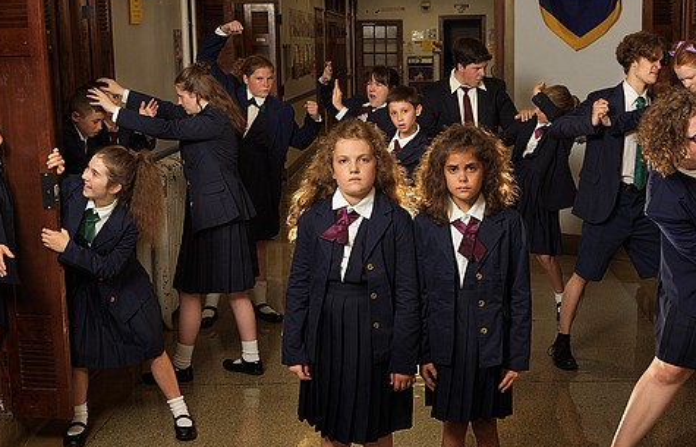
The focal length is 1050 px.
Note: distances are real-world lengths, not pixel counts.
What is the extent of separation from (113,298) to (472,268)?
1808mm

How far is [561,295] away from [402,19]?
19502mm

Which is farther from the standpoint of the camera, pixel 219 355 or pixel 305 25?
pixel 305 25

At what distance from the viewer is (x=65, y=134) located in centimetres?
470

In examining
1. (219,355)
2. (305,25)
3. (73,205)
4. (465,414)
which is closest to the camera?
(465,414)

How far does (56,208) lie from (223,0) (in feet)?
15.6

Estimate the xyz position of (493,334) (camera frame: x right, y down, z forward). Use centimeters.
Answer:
(46, 35, 329)

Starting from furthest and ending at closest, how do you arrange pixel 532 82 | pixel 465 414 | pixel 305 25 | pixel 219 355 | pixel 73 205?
pixel 305 25, pixel 532 82, pixel 219 355, pixel 73 205, pixel 465 414

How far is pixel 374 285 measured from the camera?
3.32 metres

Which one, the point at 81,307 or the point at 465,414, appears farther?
the point at 81,307

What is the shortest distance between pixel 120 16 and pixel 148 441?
2782mm

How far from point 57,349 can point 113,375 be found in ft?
3.63

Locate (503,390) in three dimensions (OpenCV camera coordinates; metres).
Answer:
(0.50, 0.54, 3.36)

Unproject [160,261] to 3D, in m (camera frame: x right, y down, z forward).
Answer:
(-1.07, 0.22, 6.12)

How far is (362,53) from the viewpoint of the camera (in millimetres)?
24759

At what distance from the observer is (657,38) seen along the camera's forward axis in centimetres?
484

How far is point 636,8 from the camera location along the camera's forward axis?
8085 millimetres

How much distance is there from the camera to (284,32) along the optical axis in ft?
42.6

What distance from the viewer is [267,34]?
10.5 m

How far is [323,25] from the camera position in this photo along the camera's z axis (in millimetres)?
17501

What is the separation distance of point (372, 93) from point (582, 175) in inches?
58.6

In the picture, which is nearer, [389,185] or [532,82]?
[389,185]

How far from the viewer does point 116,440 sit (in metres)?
4.62
